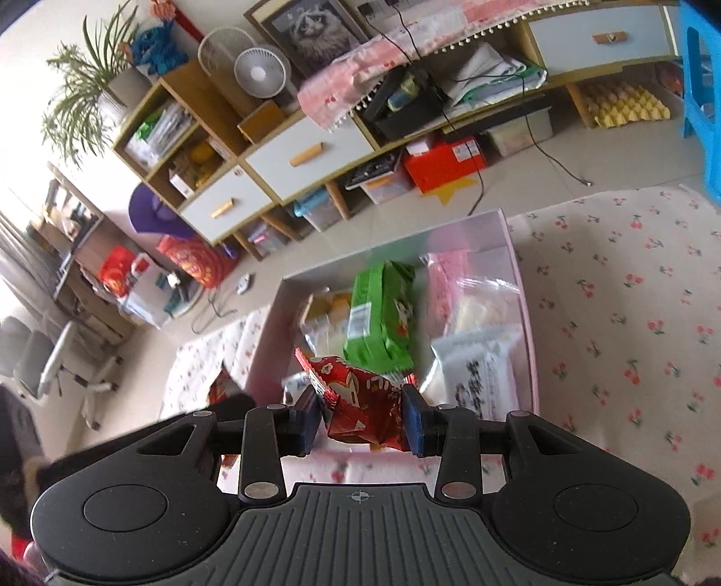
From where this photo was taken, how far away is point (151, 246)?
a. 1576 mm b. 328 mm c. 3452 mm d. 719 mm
a
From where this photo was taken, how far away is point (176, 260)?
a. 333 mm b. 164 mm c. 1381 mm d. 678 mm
c
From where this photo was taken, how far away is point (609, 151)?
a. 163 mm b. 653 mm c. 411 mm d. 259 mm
b
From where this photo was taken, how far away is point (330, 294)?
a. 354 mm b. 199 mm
a
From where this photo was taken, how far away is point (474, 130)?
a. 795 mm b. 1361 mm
a
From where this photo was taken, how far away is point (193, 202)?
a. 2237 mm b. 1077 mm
b
